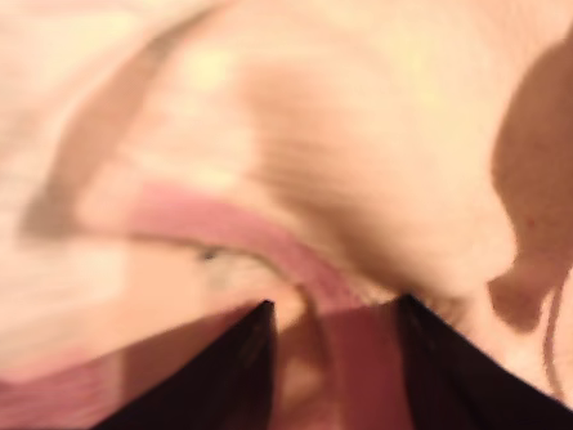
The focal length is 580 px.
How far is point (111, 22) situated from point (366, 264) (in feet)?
0.263

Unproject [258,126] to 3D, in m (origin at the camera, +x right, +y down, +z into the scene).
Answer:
(-0.006, -0.020, 0.133)

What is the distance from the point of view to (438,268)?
0.478 feet

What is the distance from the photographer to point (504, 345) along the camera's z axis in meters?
0.161

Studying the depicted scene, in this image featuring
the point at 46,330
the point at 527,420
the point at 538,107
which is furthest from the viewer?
the point at 538,107

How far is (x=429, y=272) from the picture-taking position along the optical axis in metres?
0.146

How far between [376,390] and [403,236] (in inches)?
1.51

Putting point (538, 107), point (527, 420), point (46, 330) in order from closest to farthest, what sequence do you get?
point (527, 420) < point (46, 330) < point (538, 107)

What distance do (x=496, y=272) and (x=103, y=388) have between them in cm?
10.2

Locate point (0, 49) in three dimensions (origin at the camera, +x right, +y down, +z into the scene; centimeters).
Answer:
(-5.6, -3.3, 11.7)

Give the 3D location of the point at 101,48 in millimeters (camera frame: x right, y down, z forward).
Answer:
(-39, -35, 125)

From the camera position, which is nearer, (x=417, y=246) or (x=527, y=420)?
(x=527, y=420)

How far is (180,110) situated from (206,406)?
0.222ft

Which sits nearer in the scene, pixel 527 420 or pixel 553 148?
pixel 527 420

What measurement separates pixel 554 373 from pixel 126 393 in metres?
0.120

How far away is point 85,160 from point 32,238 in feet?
0.062

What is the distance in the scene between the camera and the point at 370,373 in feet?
0.466

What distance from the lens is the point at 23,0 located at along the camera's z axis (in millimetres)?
119

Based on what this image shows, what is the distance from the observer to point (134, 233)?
0.421 ft

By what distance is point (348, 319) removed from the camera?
0.143m

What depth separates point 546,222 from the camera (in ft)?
0.552

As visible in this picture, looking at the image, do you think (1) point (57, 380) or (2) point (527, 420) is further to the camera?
(1) point (57, 380)

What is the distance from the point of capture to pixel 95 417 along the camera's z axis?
0.412ft
